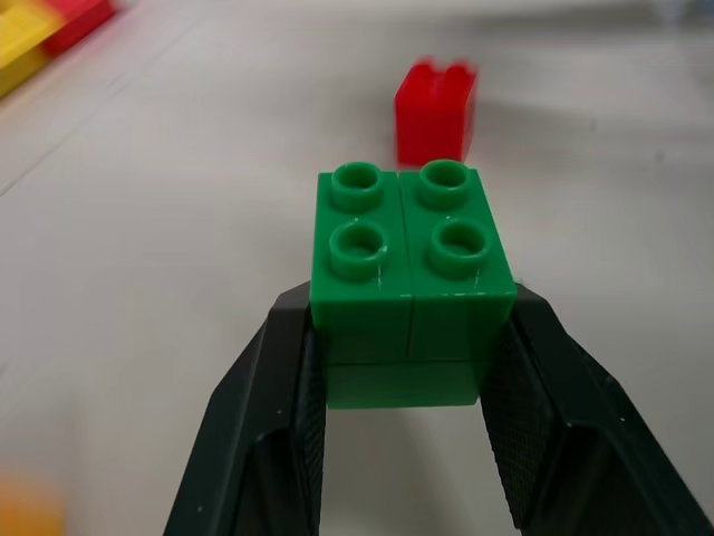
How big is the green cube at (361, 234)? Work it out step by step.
Actual span ~ 3.9 cm
Edge pixels: (361, 163), (361, 362)
Span in pixels = 362 - 163 = 199 px
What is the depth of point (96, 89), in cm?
30.8
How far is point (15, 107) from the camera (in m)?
0.301
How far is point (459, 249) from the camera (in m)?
0.077
